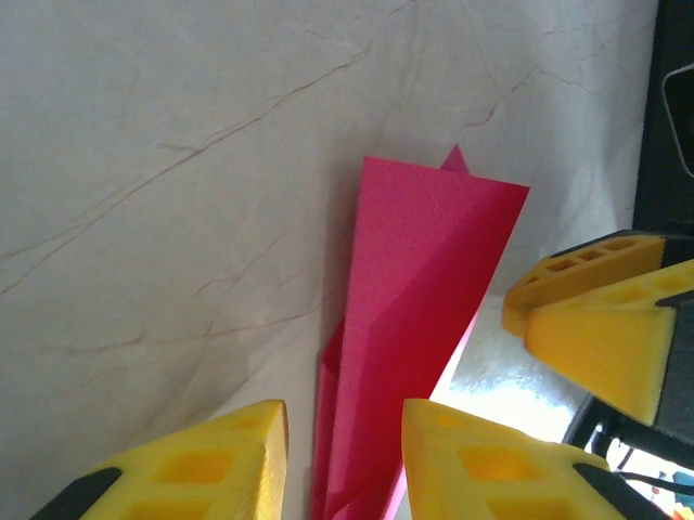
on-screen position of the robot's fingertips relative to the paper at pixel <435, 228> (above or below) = below
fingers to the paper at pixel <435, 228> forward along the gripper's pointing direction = 5.4 cm
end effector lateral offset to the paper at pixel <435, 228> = right 2.8 cm
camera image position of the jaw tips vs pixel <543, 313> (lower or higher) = lower
